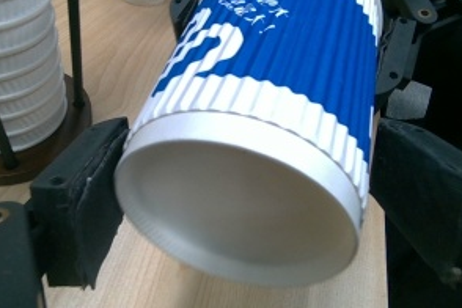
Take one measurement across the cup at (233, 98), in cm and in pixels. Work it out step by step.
Real size ≈ 4.7 cm
Opposite edges: (157, 83), (372, 126)
Size in pixels = √((372 - 157)² + (126 - 83)²) = 219 px
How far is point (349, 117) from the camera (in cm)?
6.9
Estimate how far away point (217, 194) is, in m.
0.070
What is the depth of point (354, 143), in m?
0.066
